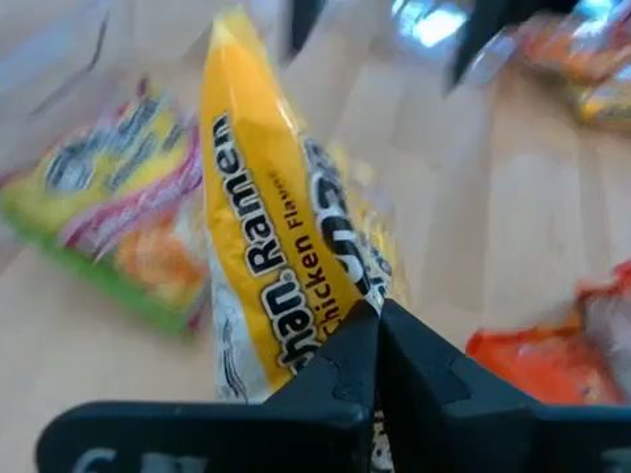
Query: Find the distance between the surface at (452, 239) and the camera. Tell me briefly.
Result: Around 32.5 centimeters.
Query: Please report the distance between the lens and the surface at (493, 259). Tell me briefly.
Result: 32.4 centimeters.
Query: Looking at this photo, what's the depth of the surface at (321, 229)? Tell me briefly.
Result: About 10.5 centimeters.
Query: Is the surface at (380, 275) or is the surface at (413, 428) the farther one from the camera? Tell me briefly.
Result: The surface at (380, 275), I'd say.
